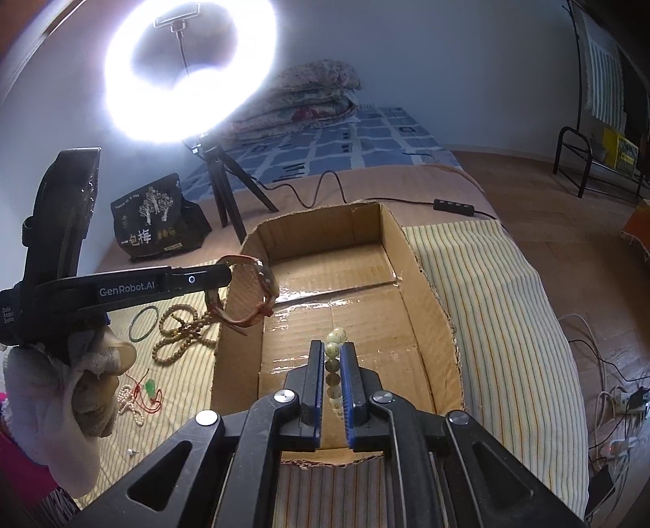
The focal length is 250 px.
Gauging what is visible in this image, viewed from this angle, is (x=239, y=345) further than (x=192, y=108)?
No

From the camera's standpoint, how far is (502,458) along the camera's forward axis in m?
0.043

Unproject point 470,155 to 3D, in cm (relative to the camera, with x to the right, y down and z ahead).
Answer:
(95.4, -84.1, 130.4)

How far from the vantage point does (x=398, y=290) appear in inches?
10.56

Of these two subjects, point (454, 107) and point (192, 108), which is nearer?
point (192, 108)

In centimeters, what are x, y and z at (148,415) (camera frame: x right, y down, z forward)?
(-21.5, 16.0, 21.1)

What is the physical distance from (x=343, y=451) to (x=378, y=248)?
0.239m

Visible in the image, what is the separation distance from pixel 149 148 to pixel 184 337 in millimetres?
868

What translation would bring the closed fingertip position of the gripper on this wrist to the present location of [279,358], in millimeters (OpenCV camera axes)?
(-48, 40, 110)

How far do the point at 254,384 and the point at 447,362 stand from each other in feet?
0.554

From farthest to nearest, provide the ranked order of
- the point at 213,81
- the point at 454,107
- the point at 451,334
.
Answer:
the point at 454,107, the point at 213,81, the point at 451,334

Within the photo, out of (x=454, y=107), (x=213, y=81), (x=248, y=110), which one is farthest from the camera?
(x=454, y=107)

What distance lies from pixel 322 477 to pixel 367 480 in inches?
1.45

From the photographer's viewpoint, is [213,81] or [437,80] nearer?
[213,81]

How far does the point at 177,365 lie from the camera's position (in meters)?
0.255

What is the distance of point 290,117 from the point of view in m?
0.932

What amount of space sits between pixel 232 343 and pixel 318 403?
0.153m

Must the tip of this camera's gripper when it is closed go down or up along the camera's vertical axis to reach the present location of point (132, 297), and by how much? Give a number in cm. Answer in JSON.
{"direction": "up", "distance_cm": 2.9}

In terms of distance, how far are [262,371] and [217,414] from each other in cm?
17.3

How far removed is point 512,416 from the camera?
153 millimetres

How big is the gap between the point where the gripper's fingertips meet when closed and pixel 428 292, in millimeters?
109

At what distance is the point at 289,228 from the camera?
1.020 feet

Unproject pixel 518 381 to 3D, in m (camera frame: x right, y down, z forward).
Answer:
(0.182, 0.095, 0.171)

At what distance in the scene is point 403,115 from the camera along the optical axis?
3.208 feet

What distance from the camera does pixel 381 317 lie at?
25.0cm

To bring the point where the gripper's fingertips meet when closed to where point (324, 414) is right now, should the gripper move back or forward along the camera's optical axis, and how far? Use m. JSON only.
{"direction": "forward", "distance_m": 0.062}

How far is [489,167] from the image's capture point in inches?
45.93
